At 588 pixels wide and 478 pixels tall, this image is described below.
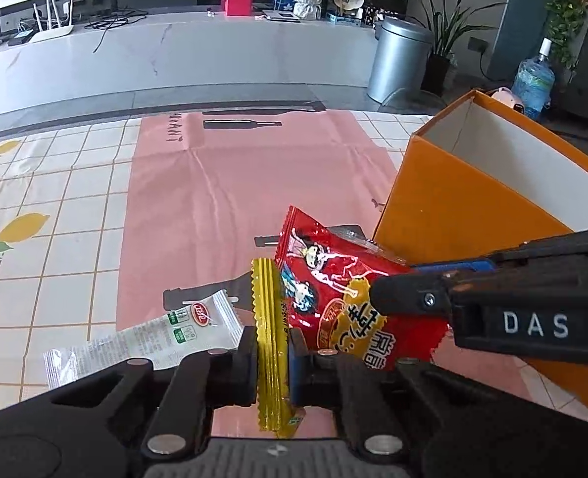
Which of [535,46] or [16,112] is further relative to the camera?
[535,46]

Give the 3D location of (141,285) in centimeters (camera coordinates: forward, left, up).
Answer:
(25.5, 11.3, -3.4)

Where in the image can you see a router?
[50, 20]

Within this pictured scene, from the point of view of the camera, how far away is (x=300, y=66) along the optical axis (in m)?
1.567

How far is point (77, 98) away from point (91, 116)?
0.220 meters

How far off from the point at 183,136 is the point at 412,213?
27.6 cm

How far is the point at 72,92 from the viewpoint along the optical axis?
1.302 m

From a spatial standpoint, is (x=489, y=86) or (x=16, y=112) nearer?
(x=16, y=112)

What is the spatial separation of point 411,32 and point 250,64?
722mm

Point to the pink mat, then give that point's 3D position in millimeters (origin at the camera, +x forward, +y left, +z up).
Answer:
(226, 196), at (338, 63, 40)

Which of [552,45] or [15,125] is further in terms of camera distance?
[552,45]

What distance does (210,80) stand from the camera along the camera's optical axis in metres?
1.496

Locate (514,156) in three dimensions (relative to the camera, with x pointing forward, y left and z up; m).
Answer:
(0.368, -0.258, 0.097)

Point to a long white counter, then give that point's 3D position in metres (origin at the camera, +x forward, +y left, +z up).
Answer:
(176, 57), at (1.376, 0.487, 0.773)

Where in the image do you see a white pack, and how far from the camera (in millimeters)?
(157, 339), 214 millimeters

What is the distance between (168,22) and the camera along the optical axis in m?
1.294

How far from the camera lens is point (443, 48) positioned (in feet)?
5.610

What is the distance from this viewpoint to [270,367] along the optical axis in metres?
0.124

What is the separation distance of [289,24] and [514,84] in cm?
155.1

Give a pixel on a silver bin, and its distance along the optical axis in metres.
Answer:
[402, 60], 1.449 metres

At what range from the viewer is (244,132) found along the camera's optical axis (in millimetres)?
426

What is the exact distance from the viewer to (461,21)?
5.553ft

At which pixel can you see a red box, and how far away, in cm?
(238, 1), 140.4 cm
